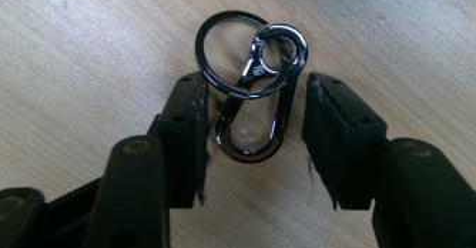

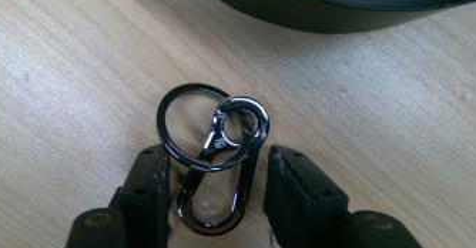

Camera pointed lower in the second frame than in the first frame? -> No.
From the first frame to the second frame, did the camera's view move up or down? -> Up.
